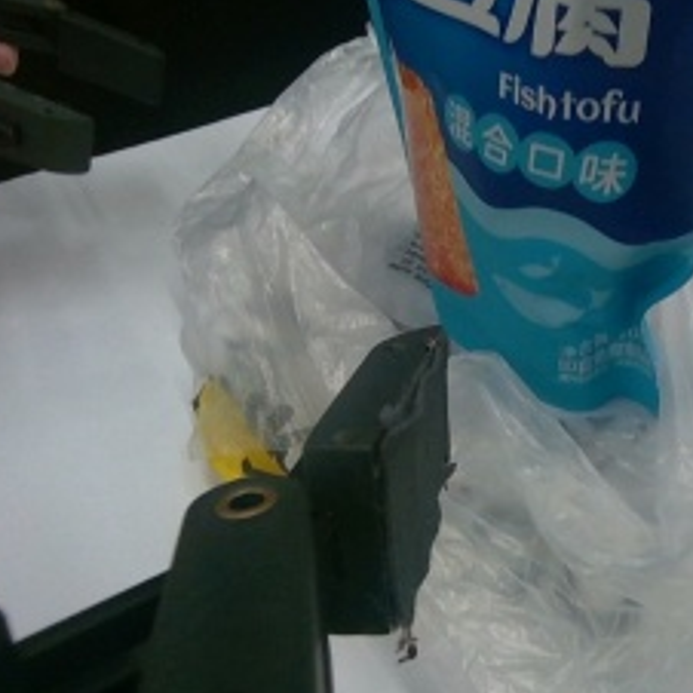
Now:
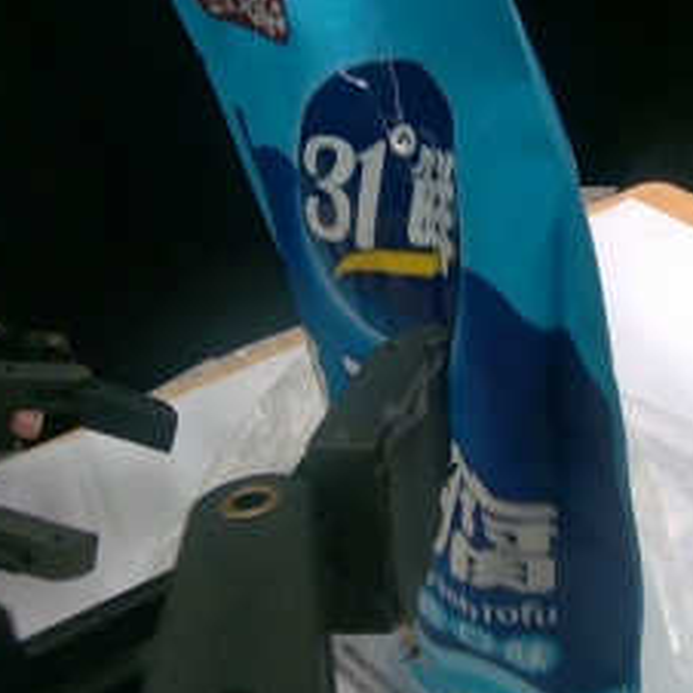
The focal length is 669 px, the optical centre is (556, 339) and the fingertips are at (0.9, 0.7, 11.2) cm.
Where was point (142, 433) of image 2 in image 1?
[129, 82]
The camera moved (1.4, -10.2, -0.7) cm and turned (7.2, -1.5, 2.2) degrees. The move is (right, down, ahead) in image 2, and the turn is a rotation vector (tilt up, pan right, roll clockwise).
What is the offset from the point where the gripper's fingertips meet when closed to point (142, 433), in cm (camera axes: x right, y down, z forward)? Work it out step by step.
Match in image 1: (129, 82)
Lens distortion: small
Corrected for the turn = (129, 82) rotated by (-7.2, 1.5, -2.2) degrees = (161, 193)
Shift in y = 193 − 433 = -240 px
Pixels from centre = 193 − 339 = -146 px
Depth = (focal length × move down − pixels from centre × move ahead) ÷ shift = (669 × (-10.2) − (-146) × (-0.7)) ÷ (-240) = (-6823.8 − 102.2) ÷ (-240) = -6926 ÷ (-240) = 28.9 cm
Right of the camera ≈ -18.1 cm
Down from the camera ≈ 4.1 cm
Offset = (right, down, depth) − fingertips = (-18.1, 4.1, 28.9) − (0.9, 0.7, 11.2) = (-19.0, 3.4, 17.7) cm
Between the fingers? no
